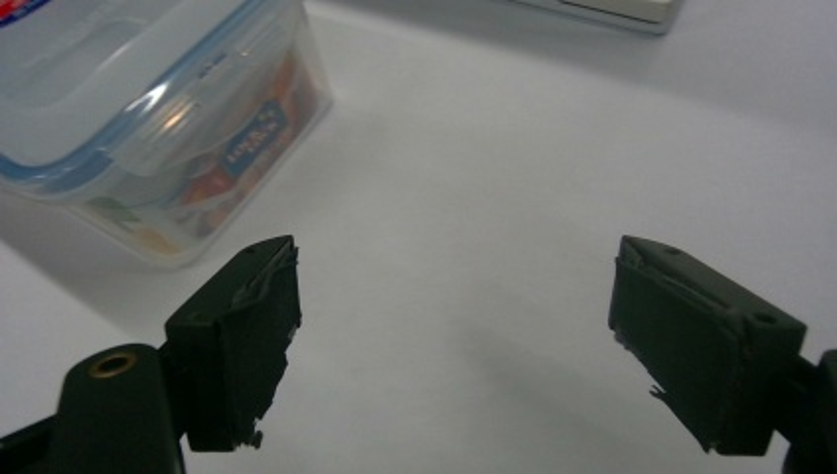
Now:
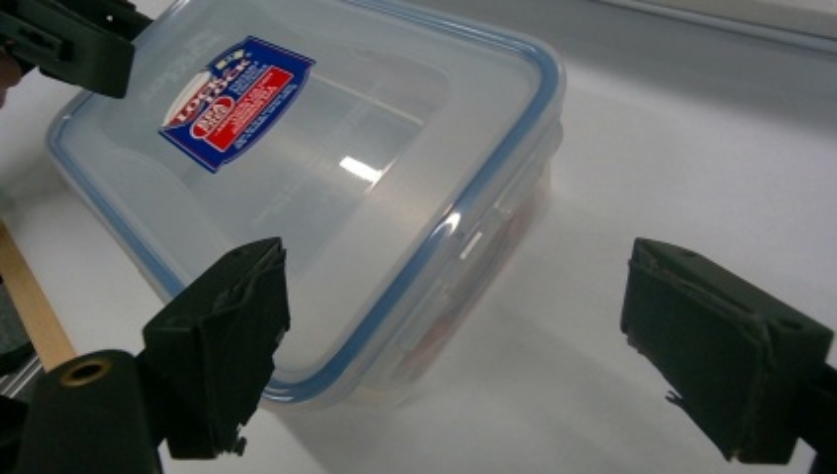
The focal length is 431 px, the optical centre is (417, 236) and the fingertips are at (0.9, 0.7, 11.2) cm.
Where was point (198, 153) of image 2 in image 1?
out of view
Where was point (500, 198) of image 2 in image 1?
[242, 42]
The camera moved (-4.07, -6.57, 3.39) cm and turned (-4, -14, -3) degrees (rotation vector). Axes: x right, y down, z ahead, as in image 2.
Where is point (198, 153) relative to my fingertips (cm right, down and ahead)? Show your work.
Match in image 1: out of view, so can't triangulate
Estimated depth: about 14.9 cm
Right of the camera = (x - centre x) * depth / focal length = (198 - 417) * 14.9 / 431 = -7.6 cm
Down from the camera = (y - centre y) * depth / focal length = (153 - 236) * 14.9 / 431 = -2.9 cm
Offset = (right, down, depth) - fingertips = (-7.6, -2.9, 14.9) - (0.9, 0.7, 11.2) = (-8.5, -3.6, 3.7) cm
Between the fingers? no
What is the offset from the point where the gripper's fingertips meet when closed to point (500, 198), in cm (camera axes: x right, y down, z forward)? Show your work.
Match in image 1: (242, 42)
Lens distortion: small
With the camera's turn undone = (242, 42) rotated by (4, 14, 3) degrees = (362, 12)
Disparity in y = 12 - 198 = -186 px
Pixels from centre = 12 - 236 = -224 px
Depth = (focal length * move down - pixels from centre * move ahead) / disparity = (431 * (-6.57) - (-224) * 3.39) / (-186) = (-2831.67 - (-759.36)) / (-186) = -2072.31 / (-186) = 11.1 cm
Right of the camera = (x - centre x) * depth / focal length = (500 - 417) * 11.1 / 431 = 2.1 cm
Down from the camera = (y - centre y) * depth / focal length = (198 - 236) * 11.1 / 431 = -1.0 cm
Offset = (right, down, depth) - fingertips = (2.1, -1.0, 11.1) - (0.9, 0.7, 11.2) = (1.2, -1.7, -0.1) cm
Between the fingers? maybe
